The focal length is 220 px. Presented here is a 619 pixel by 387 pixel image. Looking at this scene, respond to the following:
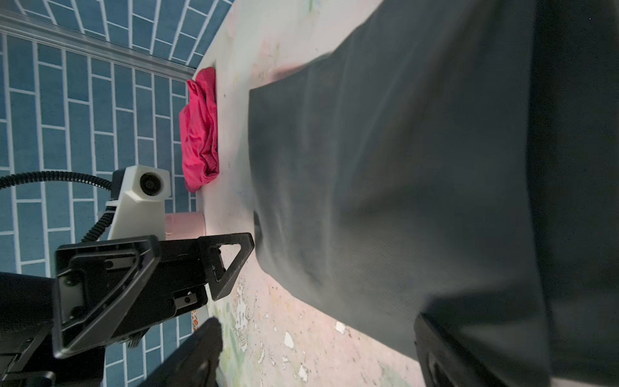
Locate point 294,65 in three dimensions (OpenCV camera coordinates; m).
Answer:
(-0.021, -0.137, 0.233)

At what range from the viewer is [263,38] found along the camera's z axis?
11.27 inches

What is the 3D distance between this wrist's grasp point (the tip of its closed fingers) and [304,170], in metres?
0.11

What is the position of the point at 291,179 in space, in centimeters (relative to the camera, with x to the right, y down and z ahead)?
(-1.9, -1.7, 18.4)

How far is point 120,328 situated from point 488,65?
0.799ft

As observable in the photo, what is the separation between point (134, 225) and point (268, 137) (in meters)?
0.14

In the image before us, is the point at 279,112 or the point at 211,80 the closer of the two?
the point at 279,112

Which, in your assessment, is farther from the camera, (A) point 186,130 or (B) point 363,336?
(A) point 186,130

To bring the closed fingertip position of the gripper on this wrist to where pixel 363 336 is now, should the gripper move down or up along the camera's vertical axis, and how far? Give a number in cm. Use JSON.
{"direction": "down", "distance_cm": 5.0}

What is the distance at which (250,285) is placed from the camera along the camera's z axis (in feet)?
1.13

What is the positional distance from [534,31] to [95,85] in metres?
0.78

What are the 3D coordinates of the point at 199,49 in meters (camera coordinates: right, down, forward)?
(-0.291, -0.361, 0.549)

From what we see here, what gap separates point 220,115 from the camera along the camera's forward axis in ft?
1.41

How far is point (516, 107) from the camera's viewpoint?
7.7 centimetres

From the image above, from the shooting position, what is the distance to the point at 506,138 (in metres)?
0.08

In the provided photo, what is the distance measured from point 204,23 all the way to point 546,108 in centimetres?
59.5

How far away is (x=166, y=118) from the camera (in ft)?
2.02

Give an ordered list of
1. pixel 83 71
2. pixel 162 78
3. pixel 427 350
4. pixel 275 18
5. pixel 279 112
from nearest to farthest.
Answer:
pixel 427 350
pixel 279 112
pixel 275 18
pixel 83 71
pixel 162 78

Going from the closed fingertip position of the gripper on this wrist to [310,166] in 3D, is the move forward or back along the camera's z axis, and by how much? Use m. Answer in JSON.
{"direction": "forward", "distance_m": 0.069}

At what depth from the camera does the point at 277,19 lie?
0.26 metres

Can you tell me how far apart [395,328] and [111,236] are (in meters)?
0.22

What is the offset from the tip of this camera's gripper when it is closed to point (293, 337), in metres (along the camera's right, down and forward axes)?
(-0.023, 0.097, 0.158)

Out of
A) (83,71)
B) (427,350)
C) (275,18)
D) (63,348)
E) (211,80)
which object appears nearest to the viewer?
(427,350)

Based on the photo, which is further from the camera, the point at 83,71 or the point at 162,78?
the point at 162,78

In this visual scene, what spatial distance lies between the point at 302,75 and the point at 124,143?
60.4cm

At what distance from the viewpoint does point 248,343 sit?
0.36 metres

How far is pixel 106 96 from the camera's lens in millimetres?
535
